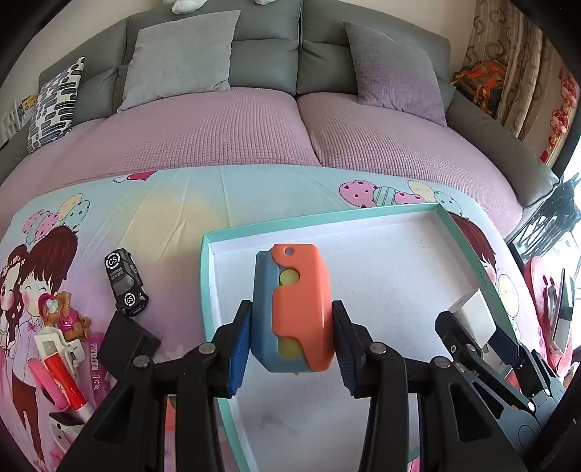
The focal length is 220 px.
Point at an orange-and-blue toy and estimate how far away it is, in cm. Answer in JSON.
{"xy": [291, 335], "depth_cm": 9.7}
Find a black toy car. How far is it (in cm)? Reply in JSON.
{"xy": [131, 298], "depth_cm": 15.9}
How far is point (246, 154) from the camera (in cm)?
34.9
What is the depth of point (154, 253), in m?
0.203
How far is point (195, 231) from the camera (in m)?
0.222
